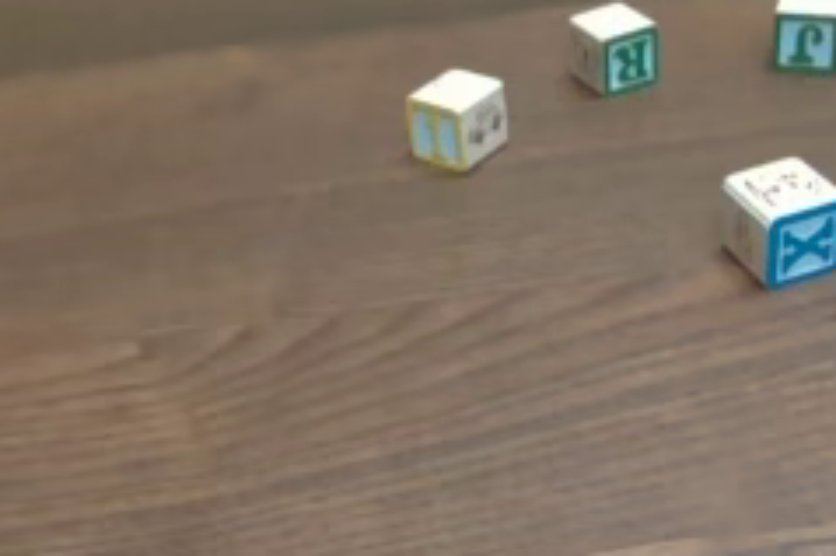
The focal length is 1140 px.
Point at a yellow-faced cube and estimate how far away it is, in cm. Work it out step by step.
Location: (459, 120)
Opposite edges: (456, 71), (456, 169)
Apparent size = 169 - 71 = 98 px
True size ≈ 4.1 cm
Depth = focal length × true size / apparent size = 1140 × 4.1 / 98 = 47.7 cm
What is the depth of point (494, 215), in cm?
44.8
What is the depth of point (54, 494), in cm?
34.0
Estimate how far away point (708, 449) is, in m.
0.329
